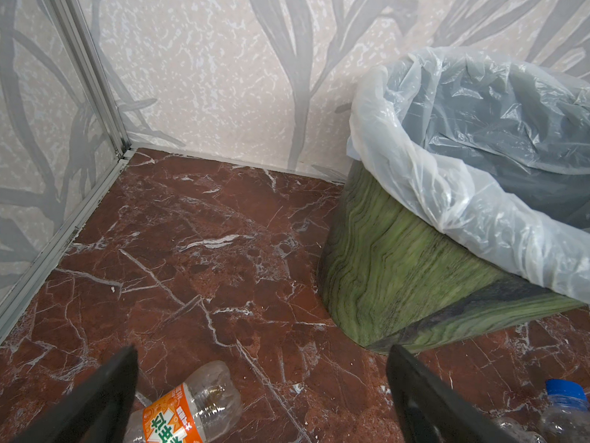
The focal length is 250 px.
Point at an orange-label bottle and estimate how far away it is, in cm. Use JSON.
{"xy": [170, 426], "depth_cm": 23.1}
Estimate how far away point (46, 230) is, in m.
0.443
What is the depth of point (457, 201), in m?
0.133
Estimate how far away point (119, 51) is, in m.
0.437
